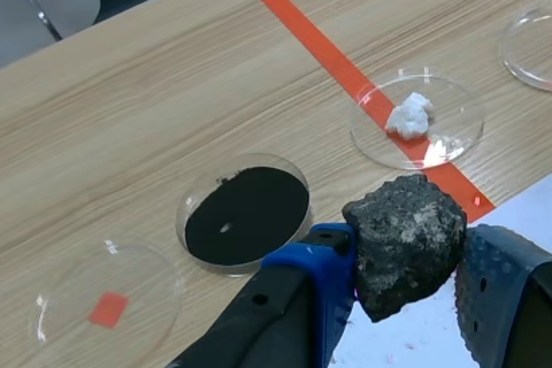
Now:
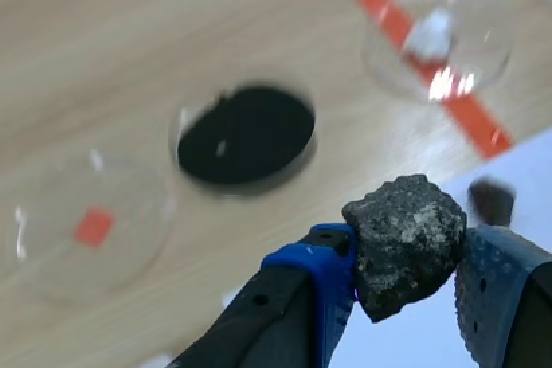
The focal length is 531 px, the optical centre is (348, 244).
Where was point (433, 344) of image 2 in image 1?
out of view
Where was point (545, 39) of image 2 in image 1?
[515, 111]
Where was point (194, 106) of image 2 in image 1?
[198, 191]
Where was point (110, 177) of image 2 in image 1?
[123, 262]
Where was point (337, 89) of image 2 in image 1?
[329, 168]
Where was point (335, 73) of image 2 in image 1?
[325, 154]
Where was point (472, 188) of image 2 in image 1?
hidden
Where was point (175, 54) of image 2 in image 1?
[180, 147]
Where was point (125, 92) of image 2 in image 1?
[136, 183]
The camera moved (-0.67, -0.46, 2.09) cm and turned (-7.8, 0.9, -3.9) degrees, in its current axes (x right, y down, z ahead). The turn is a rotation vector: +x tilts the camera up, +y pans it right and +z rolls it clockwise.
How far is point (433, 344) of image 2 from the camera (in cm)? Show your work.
In image 1: out of view, so can't triangulate
Estimated depth ≈ 25.8 cm
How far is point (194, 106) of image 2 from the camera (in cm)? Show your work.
In image 1: (198, 191)
Lens distortion: small
With the camera's turn undone = (198, 191) rotated by (7.8, -0.9, 3.9) degrees = (192, 105)
Disparity in x = 192 − 194 = -2 px, too small to triangulate
Estimated depth ≈ 33.8 cm
